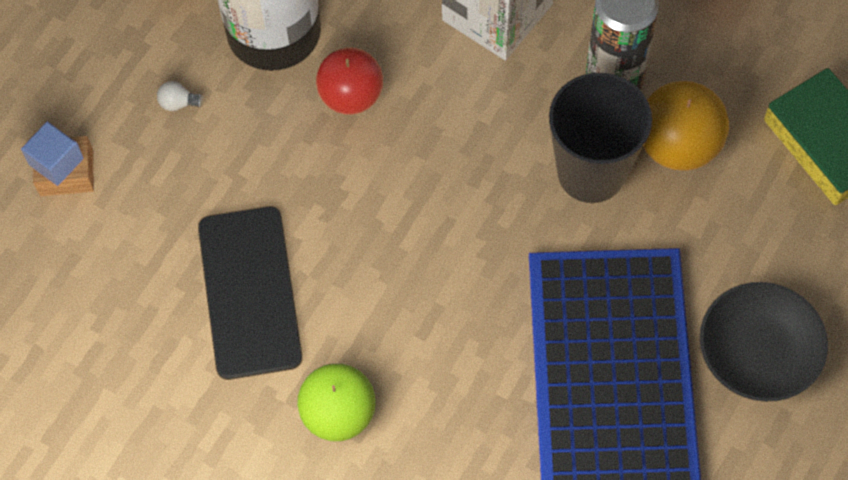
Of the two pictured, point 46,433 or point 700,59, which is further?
point 700,59

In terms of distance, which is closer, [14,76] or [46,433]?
[46,433]

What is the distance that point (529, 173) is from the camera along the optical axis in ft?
5.158

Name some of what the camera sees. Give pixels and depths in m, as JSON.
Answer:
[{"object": "cup", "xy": [597, 132], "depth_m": 1.563}, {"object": "phone", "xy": [249, 293], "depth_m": 1.521}]

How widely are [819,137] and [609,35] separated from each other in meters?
0.213

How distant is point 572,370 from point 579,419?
0.043m

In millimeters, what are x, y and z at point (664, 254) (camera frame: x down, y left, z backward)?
(12, -206, -1524)

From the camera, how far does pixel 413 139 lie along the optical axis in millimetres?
1588

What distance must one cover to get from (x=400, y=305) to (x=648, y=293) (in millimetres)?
212

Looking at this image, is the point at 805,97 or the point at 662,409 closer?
the point at 662,409

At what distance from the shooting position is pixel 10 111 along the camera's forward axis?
5.267ft

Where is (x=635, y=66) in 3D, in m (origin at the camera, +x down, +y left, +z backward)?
(-0.150, -0.183, -1.539)

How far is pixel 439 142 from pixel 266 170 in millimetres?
156

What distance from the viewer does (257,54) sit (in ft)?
5.227

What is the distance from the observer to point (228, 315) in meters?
1.514

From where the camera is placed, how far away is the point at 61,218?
1562mm

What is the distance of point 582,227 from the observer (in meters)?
1.550

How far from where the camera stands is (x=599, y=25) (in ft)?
4.906
